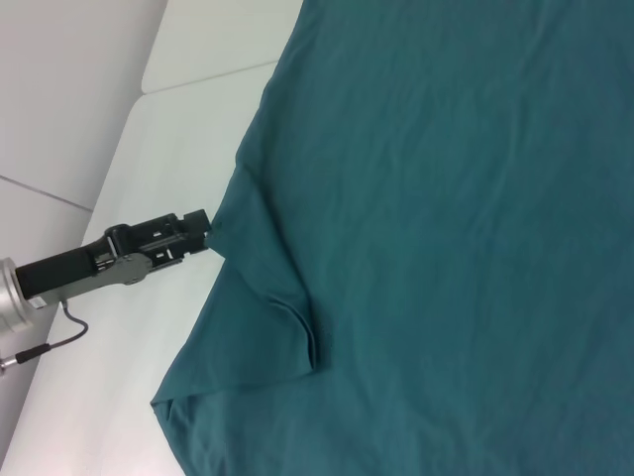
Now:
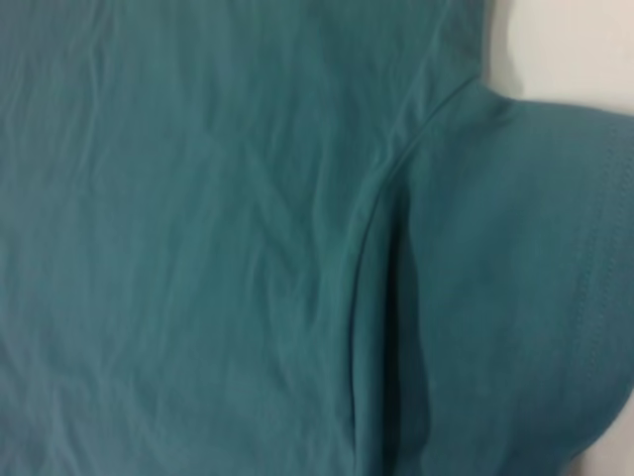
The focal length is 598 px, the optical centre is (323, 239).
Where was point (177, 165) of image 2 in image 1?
[617, 253]
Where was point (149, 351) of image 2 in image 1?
[542, 439]
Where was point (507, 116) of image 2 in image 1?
out of view
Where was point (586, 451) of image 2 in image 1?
out of view
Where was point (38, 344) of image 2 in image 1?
[399, 376]
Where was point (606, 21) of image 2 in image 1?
out of view
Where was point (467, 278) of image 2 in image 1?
out of view
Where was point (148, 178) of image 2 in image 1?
[570, 254]
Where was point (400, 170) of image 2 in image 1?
out of view
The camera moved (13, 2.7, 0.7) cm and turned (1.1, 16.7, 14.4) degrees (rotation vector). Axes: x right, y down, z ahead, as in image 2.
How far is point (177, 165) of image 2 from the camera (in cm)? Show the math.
In image 1: (617, 253)
Lens distortion: small
Corrected for the turn = (617, 253) rotated by (-1.1, -16.7, -14.4) degrees = (421, 216)
Parallax in x = 421 − 177 = 244 px
Pixels from centre = 421 − 323 = 98 px
Depth = (focal length × move right − pixels from centre × move ahead) ÷ parallax = (598 × 13 − 98 × 0.7) ÷ 244 = (7774 − 68.6) ÷ 244 = 7705.4 ÷ 244 = 31.6 cm
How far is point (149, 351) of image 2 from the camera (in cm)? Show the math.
In image 1: (542, 439)
Lens distortion: small
Corrected for the turn = (542, 439) rotated by (-1.1, -16.7, -14.4) degrees = (402, 401)
Parallax in x = 402 − 149 = 253 px
Pixels from centre = 402 − 323 = 79 px
Depth = (focal length × move right − pixels from centre × move ahead) ÷ parallax = (598 × 13 − 79 × 0.7) ÷ 253 = (7774 − 55.3) ÷ 253 = 7718.7 ÷ 253 = 30.5 cm
